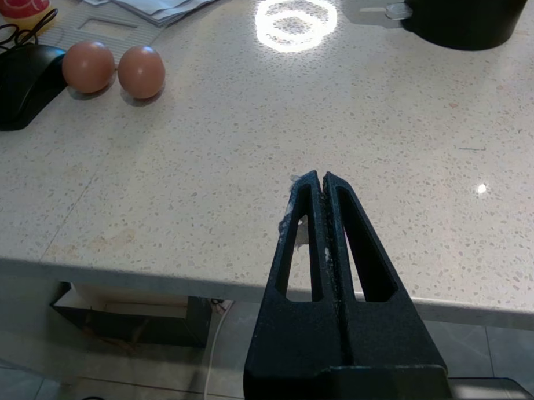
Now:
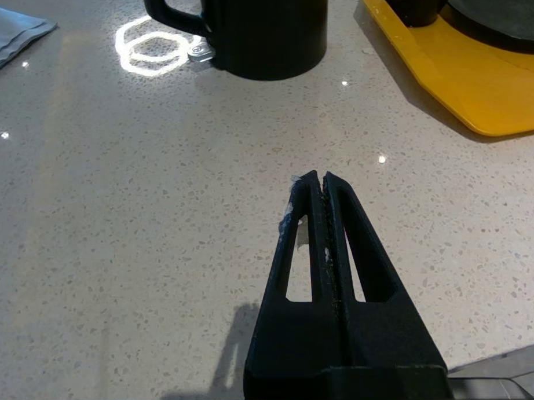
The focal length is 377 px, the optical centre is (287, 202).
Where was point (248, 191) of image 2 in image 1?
[423, 131]
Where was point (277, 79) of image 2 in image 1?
[460, 49]
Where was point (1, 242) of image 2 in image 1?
[220, 117]
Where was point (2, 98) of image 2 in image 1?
[226, 17]
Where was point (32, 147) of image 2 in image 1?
[247, 56]
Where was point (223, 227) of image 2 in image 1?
[398, 153]
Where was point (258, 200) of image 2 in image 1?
[431, 140]
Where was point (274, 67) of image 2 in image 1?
[463, 37]
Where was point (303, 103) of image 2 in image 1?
[482, 74]
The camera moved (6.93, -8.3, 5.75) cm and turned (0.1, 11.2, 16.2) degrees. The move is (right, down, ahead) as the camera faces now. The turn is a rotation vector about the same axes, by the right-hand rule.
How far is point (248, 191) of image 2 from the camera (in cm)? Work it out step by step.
Match in image 1: (423, 131)
Lens distortion: small
Corrected for the turn = (423, 131) rotated by (-0.1, -11.2, -16.2) degrees = (322, 111)
Disparity in y = 111 - 191 = -80 px
Pixels from centre = 111 - 202 = -91 px
Depth = (focal length * move down - pixels from centre * move ahead) / disparity = (377 * (-8.3) - (-91) * 5.75) / (-80) = (-3129.1 - (-523.25)) / (-80) = -2605.85 / (-80) = 32.6 cm
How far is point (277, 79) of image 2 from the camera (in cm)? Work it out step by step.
Match in image 1: (460, 49)
Lens distortion: small
Corrected for the turn = (460, 49) rotated by (-0.1, -11.2, -16.2) degrees = (333, 28)
Disparity in x = 333 - 277 = 56 px
Pixels from centre = 333 - 287 = 46 px
Depth = (focal length * move right - pixels from centre * move ahead) / disparity = (377 * 6.93 - 46 * 5.75) / 56 = (2612.61 - 264.5) / 56 = 2348.11 / 56 = 41.9 cm
